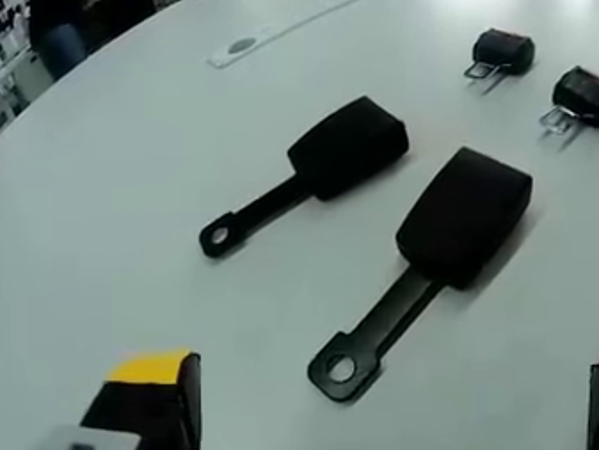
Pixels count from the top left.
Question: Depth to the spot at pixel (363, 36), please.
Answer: 0.375 m

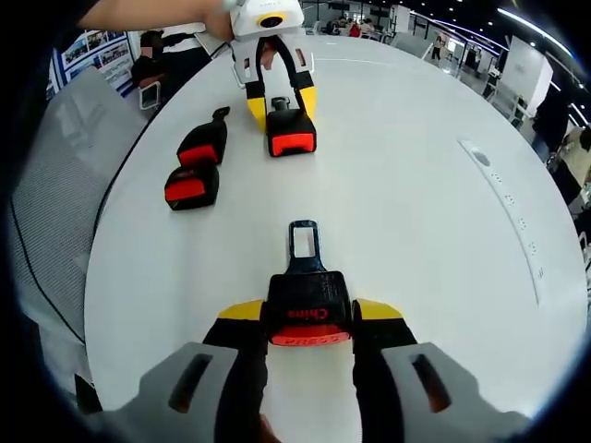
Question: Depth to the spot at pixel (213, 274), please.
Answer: 0.145 m

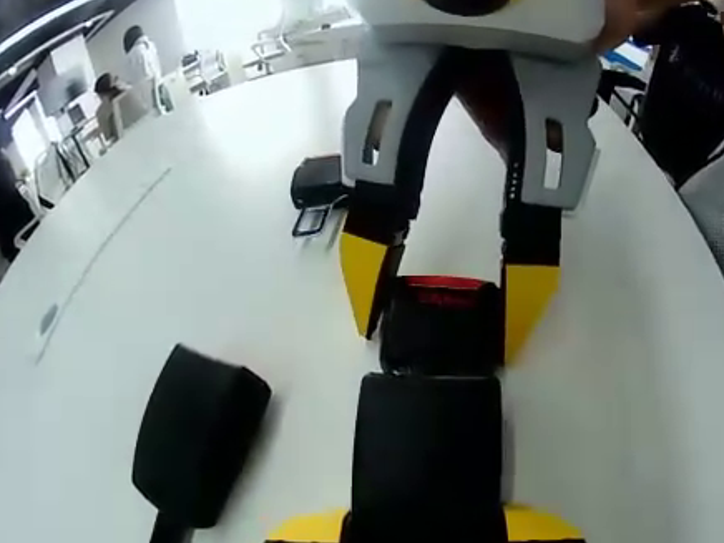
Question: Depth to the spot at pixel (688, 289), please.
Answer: 0.143 m

